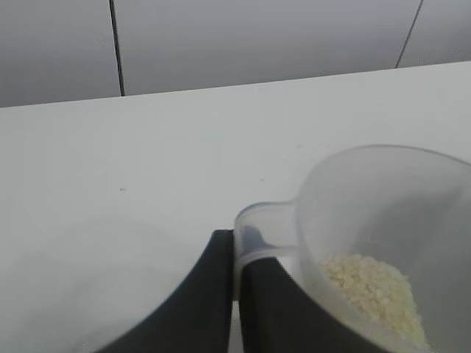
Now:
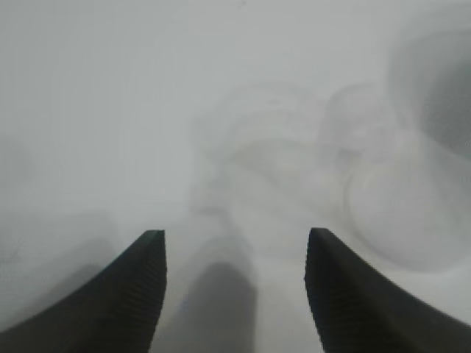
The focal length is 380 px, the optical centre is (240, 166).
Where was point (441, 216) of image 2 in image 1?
out of view
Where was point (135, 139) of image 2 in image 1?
out of view
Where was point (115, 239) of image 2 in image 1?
out of view
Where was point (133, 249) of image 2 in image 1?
on the gripper
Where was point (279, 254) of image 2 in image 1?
out of view
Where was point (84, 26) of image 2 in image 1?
out of view
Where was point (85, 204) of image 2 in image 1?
out of view
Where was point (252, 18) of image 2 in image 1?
[138, 221]
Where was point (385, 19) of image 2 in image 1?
[277, 200]
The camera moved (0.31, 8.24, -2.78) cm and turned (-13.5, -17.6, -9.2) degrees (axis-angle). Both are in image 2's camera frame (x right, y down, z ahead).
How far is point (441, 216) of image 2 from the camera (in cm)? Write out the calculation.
In image 1: out of view, so can't triangulate
Depth by eye ≈ 19.0 cm
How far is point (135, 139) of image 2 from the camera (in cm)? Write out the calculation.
In image 1: out of view, so can't triangulate
Depth by eye ≈ 22.0 cm
